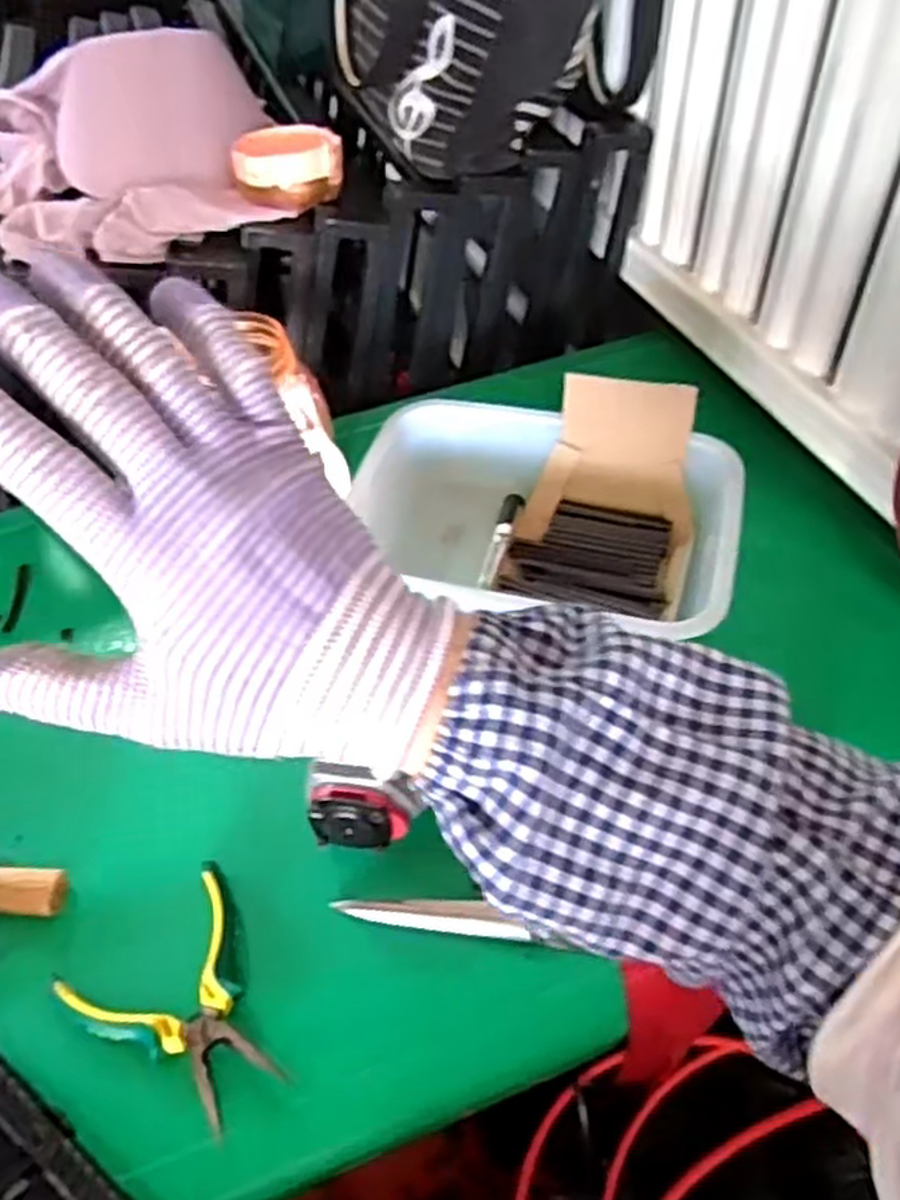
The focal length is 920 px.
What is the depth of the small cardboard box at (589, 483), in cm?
71.5
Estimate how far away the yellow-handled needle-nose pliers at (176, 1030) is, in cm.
51.9
